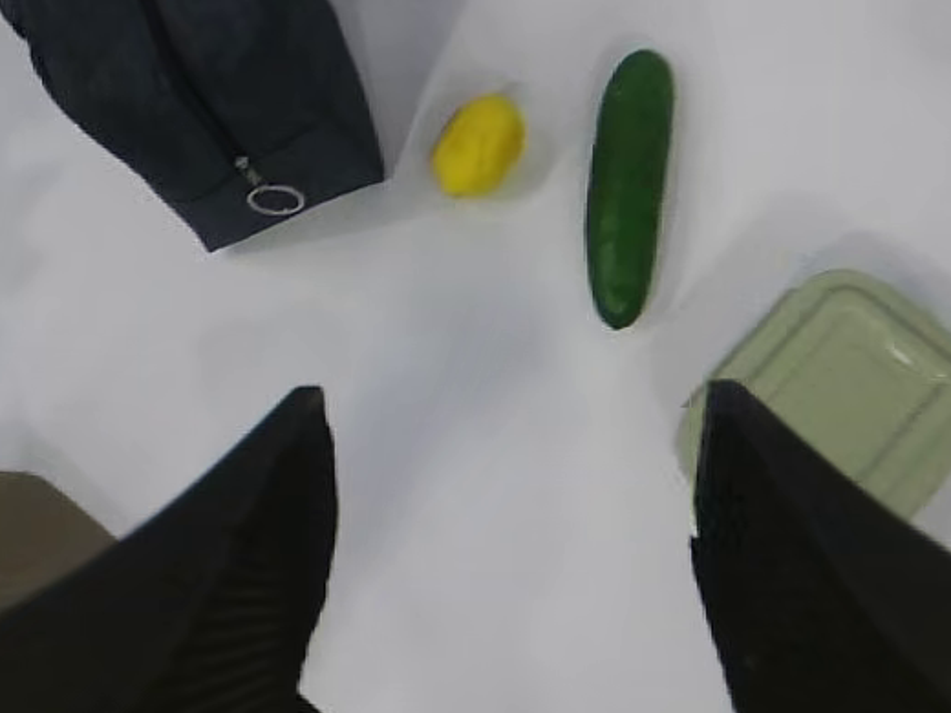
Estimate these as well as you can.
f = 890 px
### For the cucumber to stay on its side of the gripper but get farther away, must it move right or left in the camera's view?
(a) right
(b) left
a

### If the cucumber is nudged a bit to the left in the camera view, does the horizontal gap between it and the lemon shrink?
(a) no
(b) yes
b

